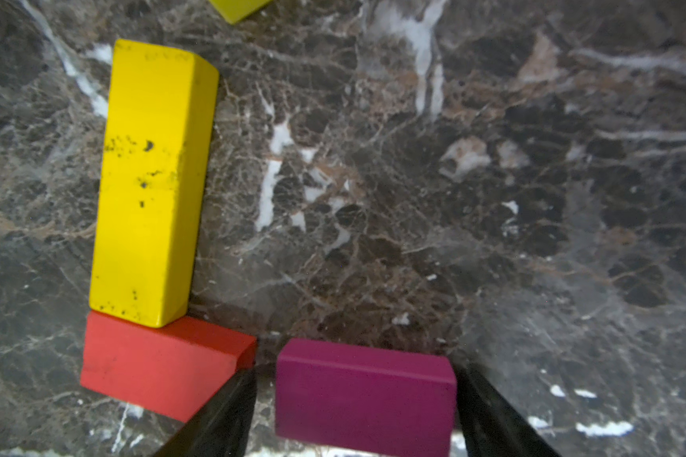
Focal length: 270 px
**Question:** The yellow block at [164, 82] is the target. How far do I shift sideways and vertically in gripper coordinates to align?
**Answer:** The in-plane displacement from the gripper axis to the yellow block at [164, 82] amounts to 64 millimetres to the left and 88 millimetres up.

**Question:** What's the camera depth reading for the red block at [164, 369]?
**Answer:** Along the camera's viewing axis, the red block at [164, 369] is 96 millimetres out.

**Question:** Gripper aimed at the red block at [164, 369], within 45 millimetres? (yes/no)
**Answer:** No

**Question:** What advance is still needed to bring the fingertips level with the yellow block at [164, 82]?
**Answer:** Measured along the approach axis, the fingertips are short of the yellow block at [164, 82] by 36 millimetres.

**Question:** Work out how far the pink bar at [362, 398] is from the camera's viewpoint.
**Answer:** Measured from the camera, the pink bar at [362, 398] is 88 millimetres away.

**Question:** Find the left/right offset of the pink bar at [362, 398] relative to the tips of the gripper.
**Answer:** For the fingers to line up with the pink bar at [362, 398], the hand should shift 2 millimetres to the right.

